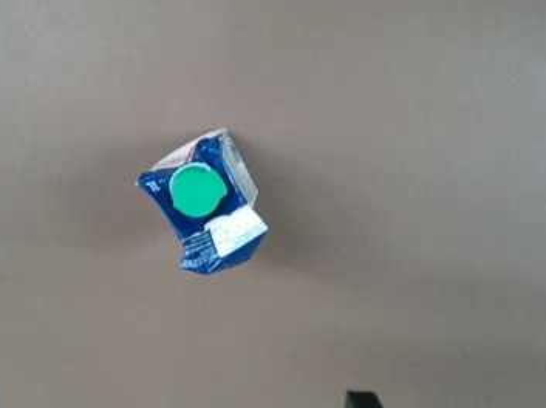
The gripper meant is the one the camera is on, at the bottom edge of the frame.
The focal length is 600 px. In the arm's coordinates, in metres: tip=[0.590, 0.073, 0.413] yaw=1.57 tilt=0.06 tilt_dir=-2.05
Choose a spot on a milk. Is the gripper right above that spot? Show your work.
Milk: pixel (206, 203)
Where the gripper would land: (214, 250)
Error right in the picture: about -0.005 m
Error up in the picture: about 0.031 m
Picture right, in the arm's axes = (cos(yaw), sin(yaw)) = (cos(1.57), sin(1.57)) = (0.001, 1.000)
Picture up, in the arm's axes = (-sin(yaw), cos(yaw)) = (-1.000, 0.001)
Move = error right * picture right + error up * picture up = -0.005 * (0.001, 1.000) + 0.031 * (-1.000, 0.001) = (-0.031, -0.005) m
Target = tip + move = (0.590, 0.073) + (-0.031, -0.005) = (0.559, 0.068) m
Distance to move = sqrt((-0.031)^2 + (-0.005)^2) = 0.031 m
Lined up (within 0.02 m)? 0.031 >= 0.02, so no
